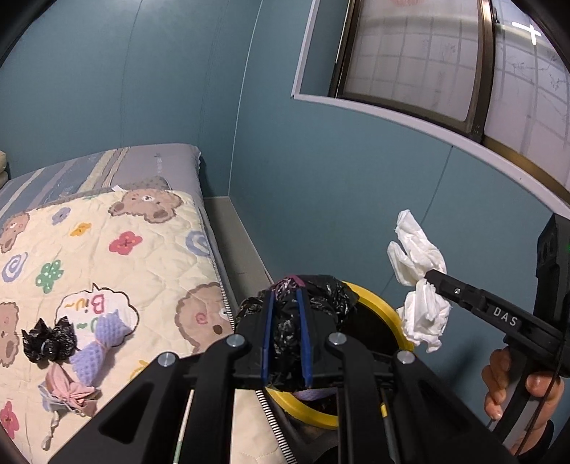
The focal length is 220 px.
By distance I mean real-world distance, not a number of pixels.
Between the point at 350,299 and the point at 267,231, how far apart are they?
0.999 meters

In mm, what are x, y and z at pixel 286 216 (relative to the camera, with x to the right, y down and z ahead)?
(7, -66, 934)

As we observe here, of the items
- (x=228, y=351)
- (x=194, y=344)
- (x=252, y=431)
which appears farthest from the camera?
(x=194, y=344)

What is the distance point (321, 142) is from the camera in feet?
2.195

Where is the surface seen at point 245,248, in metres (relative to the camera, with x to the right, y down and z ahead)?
(-0.233, 0.097, 1.308)

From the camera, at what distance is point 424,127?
35.3 centimetres

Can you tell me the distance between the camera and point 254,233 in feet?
4.274

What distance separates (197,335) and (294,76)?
3.071 ft

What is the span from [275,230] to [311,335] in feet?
3.158

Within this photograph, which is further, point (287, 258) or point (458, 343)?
point (287, 258)

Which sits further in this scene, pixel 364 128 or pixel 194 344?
pixel 364 128

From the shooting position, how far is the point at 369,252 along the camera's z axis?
0.540m

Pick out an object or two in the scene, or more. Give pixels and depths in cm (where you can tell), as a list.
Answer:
- yellow-rimmed bin [380,304]: 38.3 cm
- bear-patterned quilt [102,249]: 38.2 cm
- pink cloth scrap [66,391]
- crumpled black plastic wad [320,298]: 13.3 cm
- floor strip [236,242]: 134.5 cm
- blue wall [320,176]: 70.0 cm

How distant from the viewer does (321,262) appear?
731mm

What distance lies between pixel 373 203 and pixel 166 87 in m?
1.490

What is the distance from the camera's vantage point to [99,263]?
0.352 meters

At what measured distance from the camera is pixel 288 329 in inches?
4.19

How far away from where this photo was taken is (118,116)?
106.1 centimetres
